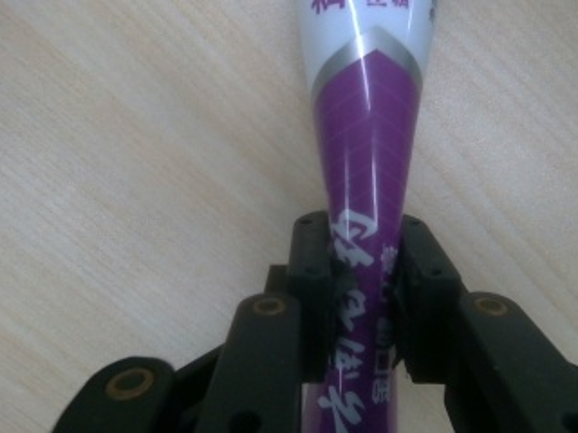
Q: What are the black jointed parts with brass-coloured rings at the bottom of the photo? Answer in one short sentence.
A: They are the fingers of a gripper.
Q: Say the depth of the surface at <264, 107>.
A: 113 millimetres.
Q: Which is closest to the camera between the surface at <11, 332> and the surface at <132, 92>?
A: The surface at <132, 92>.
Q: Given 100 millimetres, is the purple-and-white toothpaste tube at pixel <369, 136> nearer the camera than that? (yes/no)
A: Yes.
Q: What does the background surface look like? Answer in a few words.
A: Light wood-grain surface
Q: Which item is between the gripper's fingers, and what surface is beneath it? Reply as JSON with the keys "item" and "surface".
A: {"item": "purple and white tube", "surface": "light wood-grain surface"}
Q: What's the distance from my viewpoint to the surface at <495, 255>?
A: 114 millimetres.
